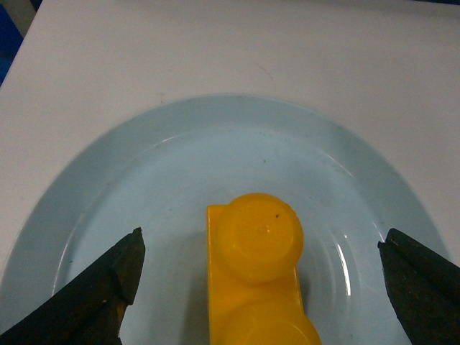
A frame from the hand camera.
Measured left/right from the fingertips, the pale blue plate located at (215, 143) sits 1.9 centimeters to the left.
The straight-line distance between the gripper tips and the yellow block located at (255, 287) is 1.6 centimeters.
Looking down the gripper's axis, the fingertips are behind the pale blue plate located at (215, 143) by 7.2 centimeters.
